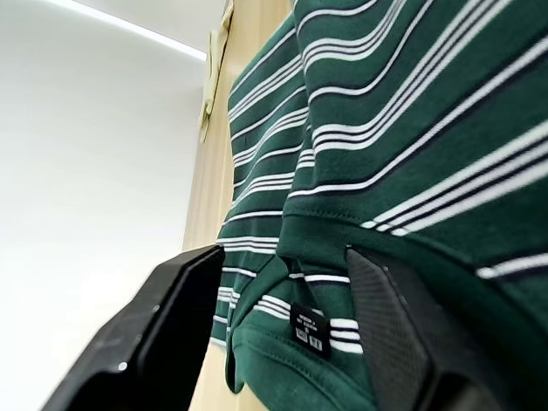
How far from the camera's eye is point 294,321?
0.109m

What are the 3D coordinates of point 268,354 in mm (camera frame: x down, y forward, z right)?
(65, 112, -2)

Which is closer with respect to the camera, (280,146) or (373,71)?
(373,71)

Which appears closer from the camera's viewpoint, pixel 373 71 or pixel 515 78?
pixel 515 78

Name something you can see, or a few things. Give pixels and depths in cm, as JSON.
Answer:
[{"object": "collar hem", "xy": [302, 258], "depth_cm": 11.2}]

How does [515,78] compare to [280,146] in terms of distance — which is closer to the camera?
[515,78]

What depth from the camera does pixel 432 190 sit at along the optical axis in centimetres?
7.9

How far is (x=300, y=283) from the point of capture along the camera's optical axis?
116 millimetres

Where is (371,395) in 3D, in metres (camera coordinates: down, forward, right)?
(0.061, 0.080, 0.031)

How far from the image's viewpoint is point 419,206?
0.081 meters

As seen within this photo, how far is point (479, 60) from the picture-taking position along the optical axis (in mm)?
70

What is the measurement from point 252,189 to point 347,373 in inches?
4.53

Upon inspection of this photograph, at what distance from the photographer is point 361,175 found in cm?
9.7

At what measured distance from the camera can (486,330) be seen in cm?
6.2

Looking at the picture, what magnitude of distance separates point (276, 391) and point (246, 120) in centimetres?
20.6

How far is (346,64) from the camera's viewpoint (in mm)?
120

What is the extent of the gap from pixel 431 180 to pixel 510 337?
0.044 m
